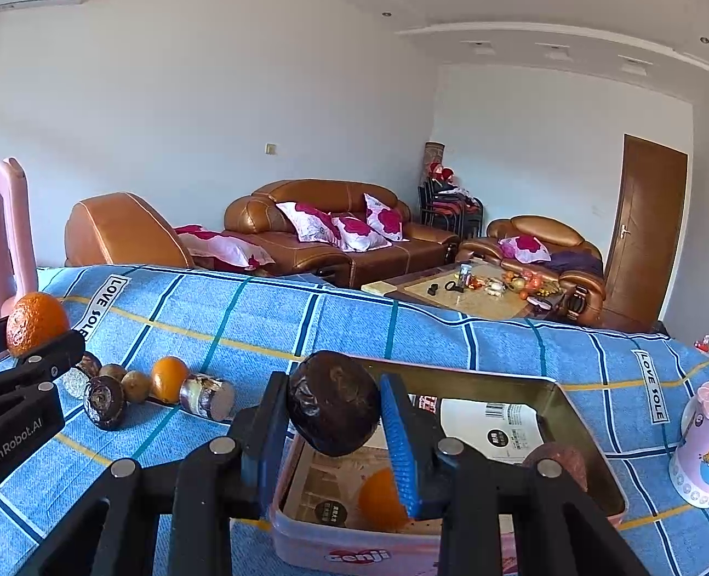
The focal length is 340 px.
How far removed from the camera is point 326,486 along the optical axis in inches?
7.30

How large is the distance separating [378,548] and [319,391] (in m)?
0.085

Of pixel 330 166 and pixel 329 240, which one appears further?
pixel 330 166

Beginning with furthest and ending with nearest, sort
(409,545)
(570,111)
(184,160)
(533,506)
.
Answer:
(570,111) > (184,160) > (409,545) > (533,506)

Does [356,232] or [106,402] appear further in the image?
[356,232]

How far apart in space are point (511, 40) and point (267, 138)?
2.919m

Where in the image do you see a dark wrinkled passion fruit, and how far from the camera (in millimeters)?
(333,411), 106 millimeters

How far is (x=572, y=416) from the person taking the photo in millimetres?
206

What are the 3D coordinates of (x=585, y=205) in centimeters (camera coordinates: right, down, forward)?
(272.8, -97.3, 319.7)

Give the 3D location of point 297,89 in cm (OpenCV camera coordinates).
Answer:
(-46.7, -174.0, 254.5)

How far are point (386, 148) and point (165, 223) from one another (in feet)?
10.134

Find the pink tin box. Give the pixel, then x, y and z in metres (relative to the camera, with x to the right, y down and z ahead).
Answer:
(355, 548), at (0.003, 0.115, 0.117)

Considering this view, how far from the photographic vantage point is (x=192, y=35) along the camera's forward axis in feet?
5.575

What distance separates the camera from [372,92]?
3211 millimetres

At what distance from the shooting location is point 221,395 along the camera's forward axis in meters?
0.226

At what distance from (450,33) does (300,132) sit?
7.276 feet

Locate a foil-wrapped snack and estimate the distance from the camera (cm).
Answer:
(206, 397), 21.7 cm

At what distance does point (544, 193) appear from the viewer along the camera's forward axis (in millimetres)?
3480

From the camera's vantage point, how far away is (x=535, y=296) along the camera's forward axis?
5.535 feet

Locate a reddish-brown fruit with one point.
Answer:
(561, 460)

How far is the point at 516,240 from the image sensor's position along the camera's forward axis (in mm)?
3158
